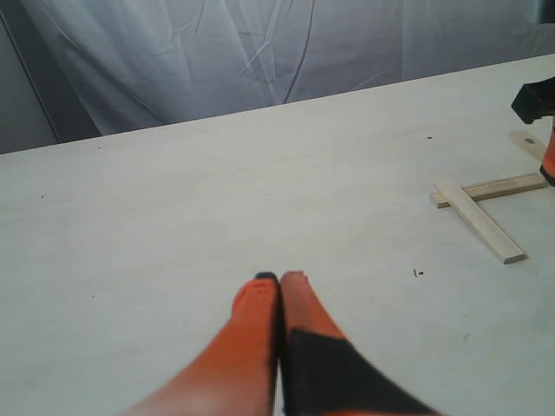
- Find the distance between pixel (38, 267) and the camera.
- ~42.1 cm.
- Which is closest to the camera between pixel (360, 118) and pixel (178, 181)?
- Pixel (178, 181).
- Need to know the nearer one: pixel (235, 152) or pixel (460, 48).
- Pixel (235, 152).
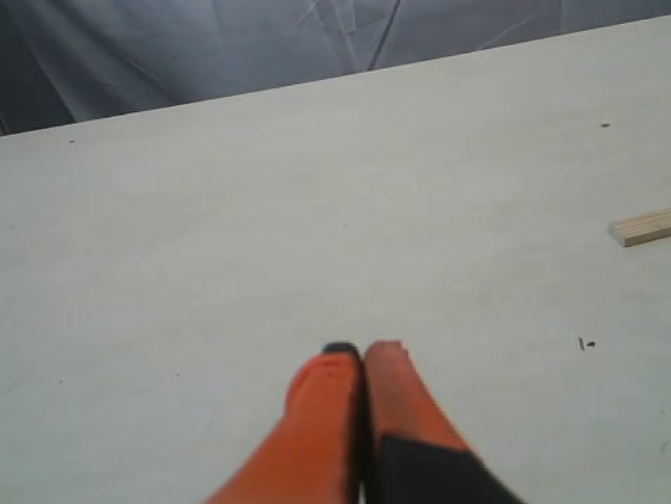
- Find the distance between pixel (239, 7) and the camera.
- ~76.9 cm.
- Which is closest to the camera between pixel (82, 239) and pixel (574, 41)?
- Pixel (82, 239).
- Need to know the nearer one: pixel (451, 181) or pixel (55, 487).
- Pixel (55, 487).
